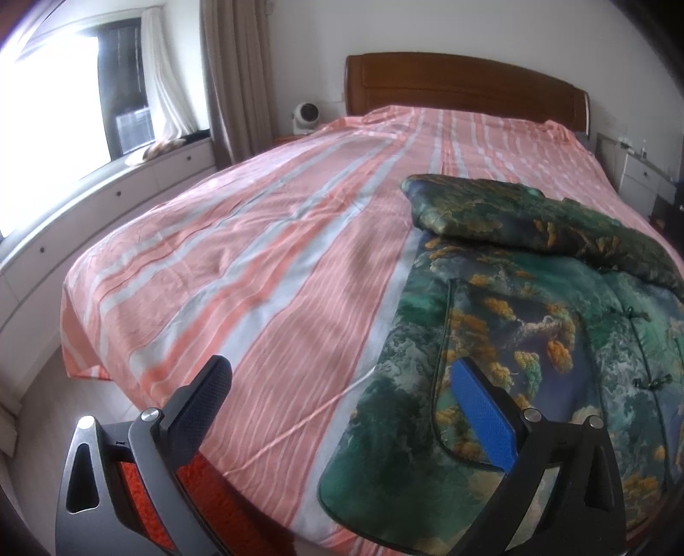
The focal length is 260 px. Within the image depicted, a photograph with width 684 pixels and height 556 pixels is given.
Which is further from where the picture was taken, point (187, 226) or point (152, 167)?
point (152, 167)

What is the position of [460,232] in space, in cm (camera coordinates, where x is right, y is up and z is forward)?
(13.5, 5.8, 26.7)

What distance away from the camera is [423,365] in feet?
0.465

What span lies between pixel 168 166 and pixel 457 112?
6.202 ft

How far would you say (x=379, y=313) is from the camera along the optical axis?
0.215 m

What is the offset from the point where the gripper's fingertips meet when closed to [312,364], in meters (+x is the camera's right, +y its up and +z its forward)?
(-0.019, -0.023, 0.051)

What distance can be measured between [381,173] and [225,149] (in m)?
1.686

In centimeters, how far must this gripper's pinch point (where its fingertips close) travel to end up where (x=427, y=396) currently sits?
5.5

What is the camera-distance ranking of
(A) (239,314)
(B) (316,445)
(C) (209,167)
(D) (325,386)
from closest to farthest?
(B) (316,445), (D) (325,386), (A) (239,314), (C) (209,167)

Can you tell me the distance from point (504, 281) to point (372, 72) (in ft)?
6.442

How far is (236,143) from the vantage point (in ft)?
5.608

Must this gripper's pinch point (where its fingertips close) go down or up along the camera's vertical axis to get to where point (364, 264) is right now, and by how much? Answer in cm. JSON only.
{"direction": "up", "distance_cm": 5.4}

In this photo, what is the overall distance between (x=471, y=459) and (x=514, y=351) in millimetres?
79

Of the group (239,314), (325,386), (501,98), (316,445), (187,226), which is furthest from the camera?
(501,98)

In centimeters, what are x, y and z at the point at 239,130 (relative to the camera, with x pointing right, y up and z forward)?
(-77.9, 120.1, 168.7)

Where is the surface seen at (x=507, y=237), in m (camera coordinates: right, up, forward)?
(0.193, 0.054, 0.253)

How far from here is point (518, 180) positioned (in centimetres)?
58.5

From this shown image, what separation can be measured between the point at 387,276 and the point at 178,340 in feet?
0.680

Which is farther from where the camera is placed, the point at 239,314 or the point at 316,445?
the point at 239,314

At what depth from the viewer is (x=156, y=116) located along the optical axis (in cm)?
148.6

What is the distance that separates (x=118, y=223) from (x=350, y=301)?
1.578 metres

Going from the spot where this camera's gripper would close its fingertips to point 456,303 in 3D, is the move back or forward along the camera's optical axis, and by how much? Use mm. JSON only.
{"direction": "forward", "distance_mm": 46}

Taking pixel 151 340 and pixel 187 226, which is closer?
pixel 151 340

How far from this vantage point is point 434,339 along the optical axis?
156mm

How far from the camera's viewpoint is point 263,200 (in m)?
0.440

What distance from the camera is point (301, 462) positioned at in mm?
127

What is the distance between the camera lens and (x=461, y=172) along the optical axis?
1.940 feet
